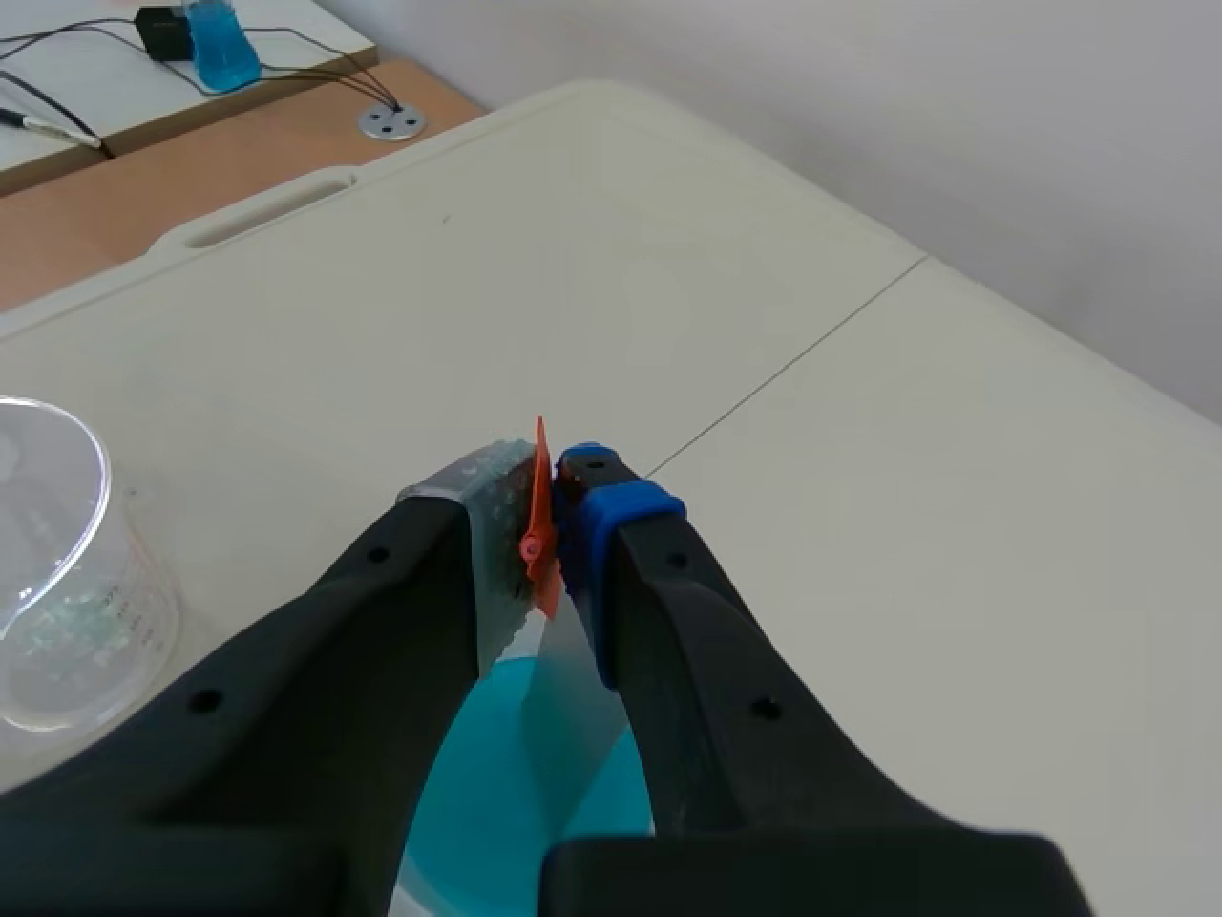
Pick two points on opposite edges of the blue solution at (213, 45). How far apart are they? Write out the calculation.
Actual size ≈ 5.8 cm
Endpoints: (194, 52), (245, 35)
Size in the image = √((245 − 194)² + (52 − 35)²) = 54 px
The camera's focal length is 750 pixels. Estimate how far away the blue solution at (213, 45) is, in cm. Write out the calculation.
Depth = focal length × actual size ÷ size in the image = 750 × 5.8 ÷ 54 = 80.6 cm
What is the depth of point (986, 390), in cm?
38.1
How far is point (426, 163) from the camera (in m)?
0.448
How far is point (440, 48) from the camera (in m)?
0.881
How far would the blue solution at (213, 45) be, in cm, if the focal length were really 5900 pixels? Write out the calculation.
Depth = focal length × actual size ÷ size in the image = 5900 × 5.8 ÷ 54 = 633.7 cm
